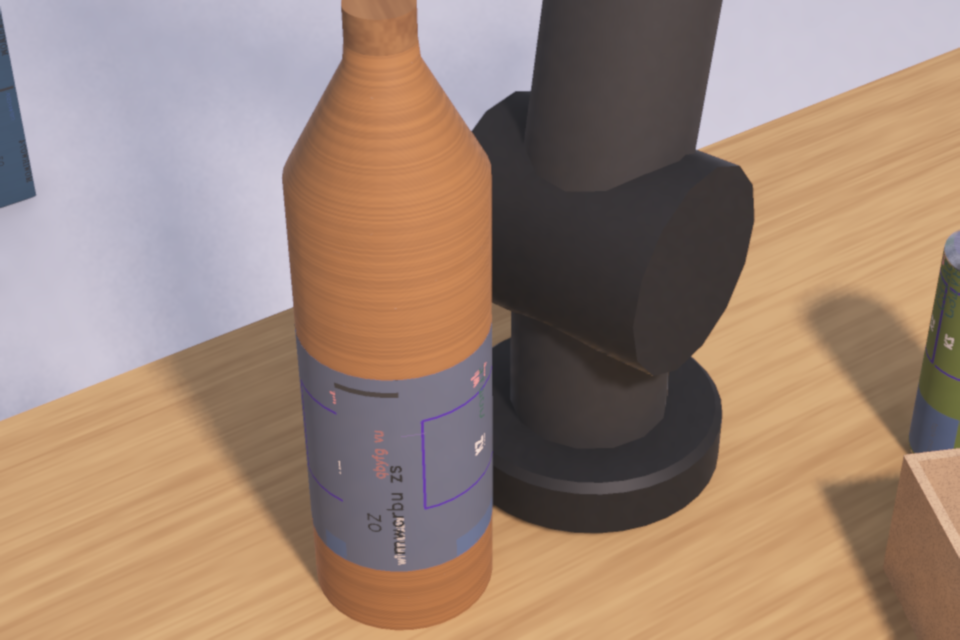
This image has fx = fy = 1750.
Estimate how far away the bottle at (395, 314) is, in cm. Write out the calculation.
Real span ≈ 8.5 cm
Endpoints: (294, 316), (491, 313)
Apparent span = sqrt((491 - 294)^2 + (316 - 313)^2) = 197 px
Depth = focal length * real span / apparent span = 1750 * 8.5 / 197 = 75.5 cm
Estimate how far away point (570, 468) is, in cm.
87.9
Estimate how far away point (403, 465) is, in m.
0.78
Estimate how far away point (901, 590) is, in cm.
84.8
